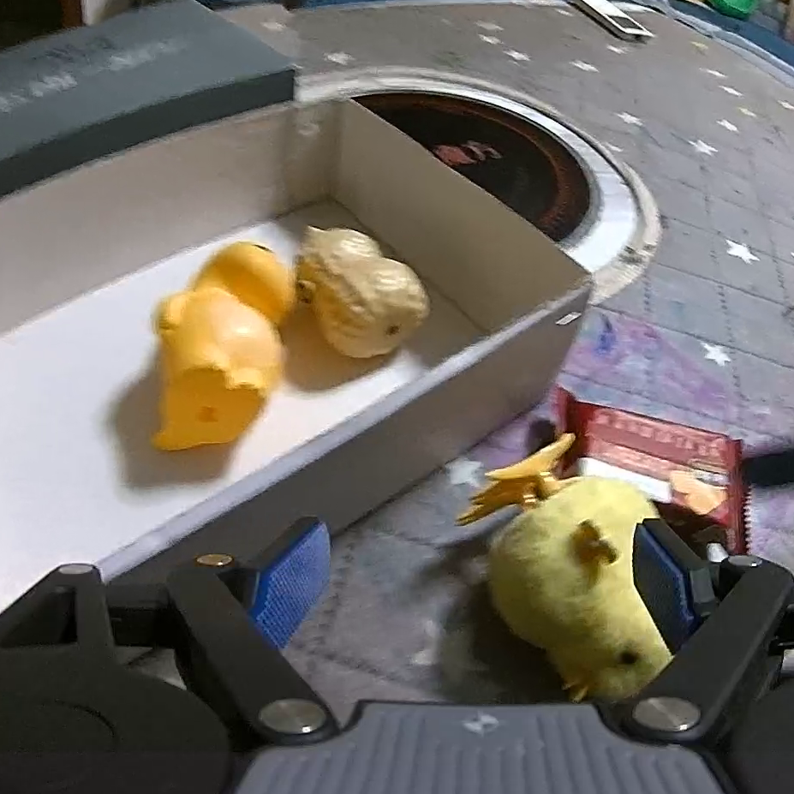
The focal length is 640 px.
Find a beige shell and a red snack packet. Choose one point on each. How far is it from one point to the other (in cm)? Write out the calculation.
Beige shell: at (370, 302), depth: about 24.8 cm
Red snack packet: at (683, 468), depth: about 23.9 cm
Gap across the image: about 13.9 cm
Depth gap = 24.8 - 23.9 = 0.9 cm
Total distance = sqrt(gap across the image^2 + depth gap^2) = sqrt(13.9^2 + 0.9^2) = 13.9 cm
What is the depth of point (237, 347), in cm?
21.1
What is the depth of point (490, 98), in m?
0.493
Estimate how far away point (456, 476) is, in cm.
24.8
